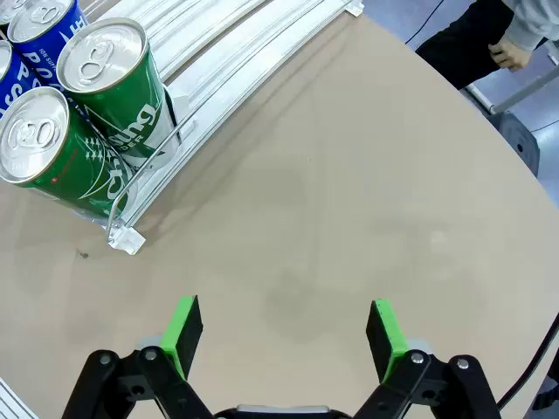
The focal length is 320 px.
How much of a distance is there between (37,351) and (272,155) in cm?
29.8

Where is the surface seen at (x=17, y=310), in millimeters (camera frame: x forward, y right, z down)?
(221, -255, 91)

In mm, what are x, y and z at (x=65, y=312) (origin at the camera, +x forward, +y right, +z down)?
(231, -194, 86)

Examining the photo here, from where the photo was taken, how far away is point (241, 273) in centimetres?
25.9

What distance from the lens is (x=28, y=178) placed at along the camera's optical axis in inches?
4.50

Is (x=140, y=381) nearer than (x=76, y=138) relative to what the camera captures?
Yes

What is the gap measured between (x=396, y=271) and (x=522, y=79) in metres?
2.265

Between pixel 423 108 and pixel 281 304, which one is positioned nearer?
pixel 281 304

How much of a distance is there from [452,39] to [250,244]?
0.799 metres

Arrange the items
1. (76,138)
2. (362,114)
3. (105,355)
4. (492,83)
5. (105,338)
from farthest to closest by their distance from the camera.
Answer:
(492,83) > (362,114) > (105,338) > (76,138) > (105,355)

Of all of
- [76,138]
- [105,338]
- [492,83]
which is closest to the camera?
[76,138]

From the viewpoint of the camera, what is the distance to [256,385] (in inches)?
9.71

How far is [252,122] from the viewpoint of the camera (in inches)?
10.98

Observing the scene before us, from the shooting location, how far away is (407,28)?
1.456 m

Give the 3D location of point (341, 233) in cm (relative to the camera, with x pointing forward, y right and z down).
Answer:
(27.6, 5.6, 1.4)

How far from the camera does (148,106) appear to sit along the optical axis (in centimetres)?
16.6

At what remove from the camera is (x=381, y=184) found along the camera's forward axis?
0.289 meters

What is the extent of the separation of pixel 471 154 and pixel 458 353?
0.225 metres

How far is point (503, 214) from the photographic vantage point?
310 mm

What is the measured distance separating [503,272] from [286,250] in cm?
26.3

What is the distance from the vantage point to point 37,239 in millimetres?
235

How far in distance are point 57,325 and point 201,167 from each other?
0.665ft

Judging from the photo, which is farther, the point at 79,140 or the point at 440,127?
the point at 440,127
